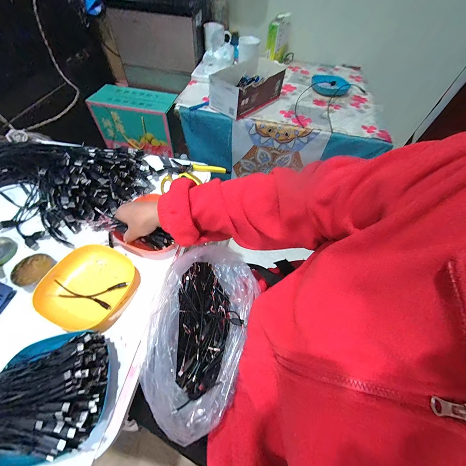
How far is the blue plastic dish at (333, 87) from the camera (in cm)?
87.8
